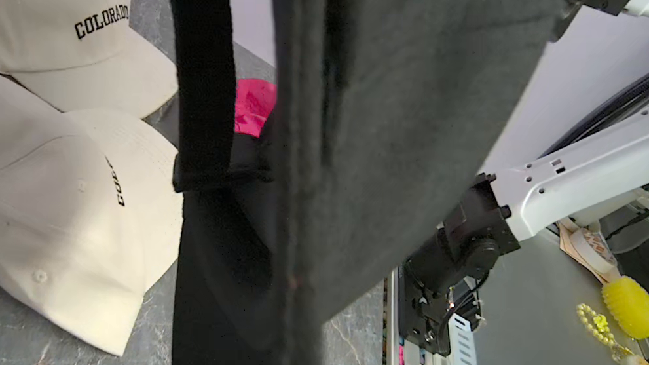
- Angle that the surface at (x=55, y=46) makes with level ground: 68°
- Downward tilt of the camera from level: 36°
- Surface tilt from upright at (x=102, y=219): 49°
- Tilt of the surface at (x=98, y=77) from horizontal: 17°
